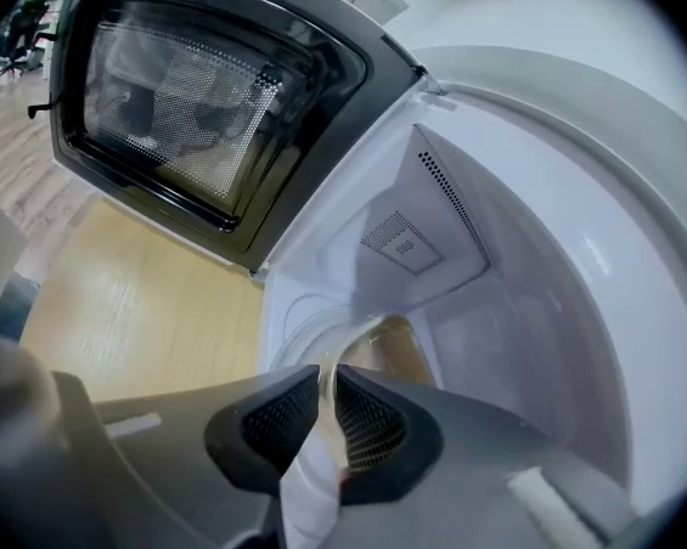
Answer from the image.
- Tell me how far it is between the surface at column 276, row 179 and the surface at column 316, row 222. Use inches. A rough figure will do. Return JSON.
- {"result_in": 2}
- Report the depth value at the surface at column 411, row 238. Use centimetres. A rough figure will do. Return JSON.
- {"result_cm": 21}
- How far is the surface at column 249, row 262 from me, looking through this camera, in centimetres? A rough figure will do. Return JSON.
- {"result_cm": 19}
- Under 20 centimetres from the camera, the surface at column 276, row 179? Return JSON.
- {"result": true}
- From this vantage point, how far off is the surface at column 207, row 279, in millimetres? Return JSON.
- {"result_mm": 175}
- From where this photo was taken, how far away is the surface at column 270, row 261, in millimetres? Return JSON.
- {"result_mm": 191}
